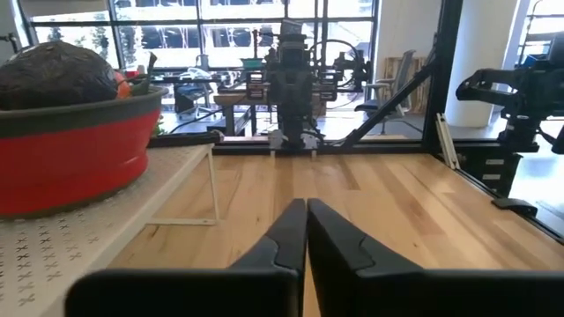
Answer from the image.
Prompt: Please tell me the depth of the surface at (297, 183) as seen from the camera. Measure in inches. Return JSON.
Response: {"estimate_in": 23.3}

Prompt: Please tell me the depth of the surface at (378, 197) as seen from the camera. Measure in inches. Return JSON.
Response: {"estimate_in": 20.7}

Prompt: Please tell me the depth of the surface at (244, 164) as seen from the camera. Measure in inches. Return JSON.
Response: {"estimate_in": 27.7}

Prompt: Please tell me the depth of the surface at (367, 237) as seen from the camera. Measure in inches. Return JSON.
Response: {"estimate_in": 2.9}

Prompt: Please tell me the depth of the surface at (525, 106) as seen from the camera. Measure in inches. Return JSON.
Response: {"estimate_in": 27.9}

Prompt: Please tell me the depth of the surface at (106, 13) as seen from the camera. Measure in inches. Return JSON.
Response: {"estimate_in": 158.8}

